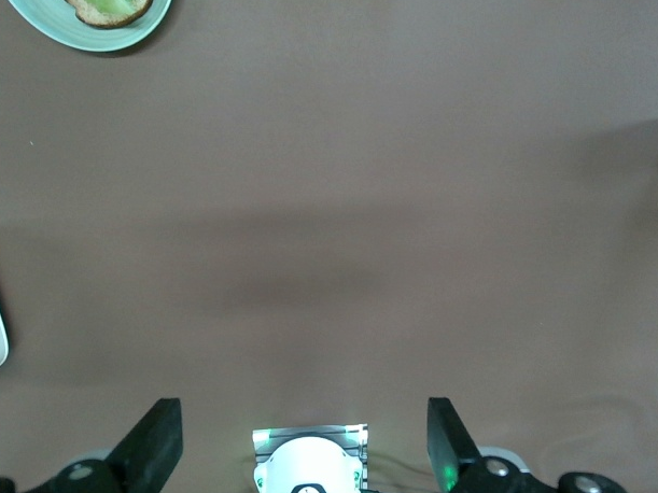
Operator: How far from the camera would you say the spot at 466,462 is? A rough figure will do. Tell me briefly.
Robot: Looking through the camera, the spot at 466,462 is about 4 inches away.
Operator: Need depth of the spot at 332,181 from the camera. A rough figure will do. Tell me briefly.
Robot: In this image, the depth of the spot at 332,181 is roughly 23 inches.
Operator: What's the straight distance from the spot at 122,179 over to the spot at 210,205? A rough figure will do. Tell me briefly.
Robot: The spot at 210,205 lies at a distance from the spot at 122,179 of about 5 inches.
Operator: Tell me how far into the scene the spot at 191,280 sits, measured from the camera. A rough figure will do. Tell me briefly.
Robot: The depth of the spot at 191,280 is 24 inches.
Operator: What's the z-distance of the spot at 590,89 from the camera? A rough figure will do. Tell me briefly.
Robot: The spot at 590,89 is at a depth of 22 inches.
